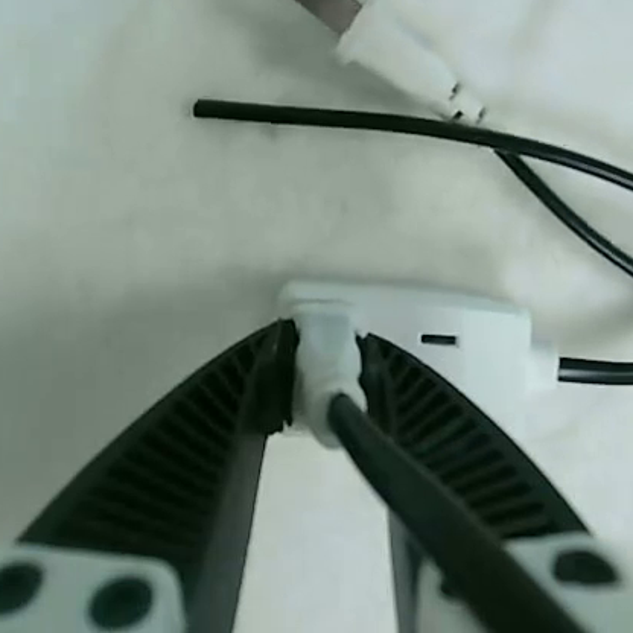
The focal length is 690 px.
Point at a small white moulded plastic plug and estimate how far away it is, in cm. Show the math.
Position in the image: (323, 387)
Endpoints: (295, 376), (359, 375)
Apparent size = √((359 - 295)² + (376 - 375)²) = 64 px
Actual size ≈ 1.2 cm
Depth = focal length × actual size / apparent size = 690 × 1.2 / 64 = 12.9 cm
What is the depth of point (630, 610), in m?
0.072
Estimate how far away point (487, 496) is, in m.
0.092
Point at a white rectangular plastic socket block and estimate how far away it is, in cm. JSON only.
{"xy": [443, 337], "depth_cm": 15.8}
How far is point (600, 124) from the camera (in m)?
0.164
